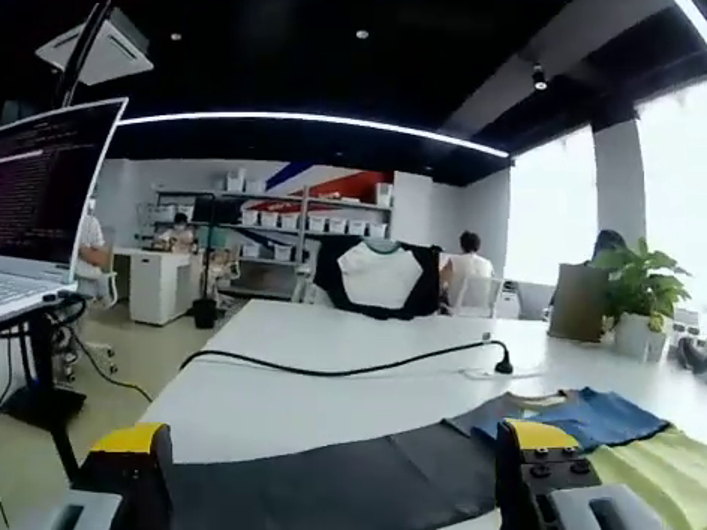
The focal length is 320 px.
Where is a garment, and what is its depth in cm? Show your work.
Location: (378, 276)
Endpoints: (315, 272), (437, 287)
Size in the image = √((437 - 315)² + (287 - 272)²) = 123 px
True size ≈ 46.5 cm
Distance = focal length × true size / size in the image = 320 × 46.5 / 123 = 121.0 cm
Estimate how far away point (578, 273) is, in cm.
83.3
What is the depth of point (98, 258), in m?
1.616
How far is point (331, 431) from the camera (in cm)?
30.0
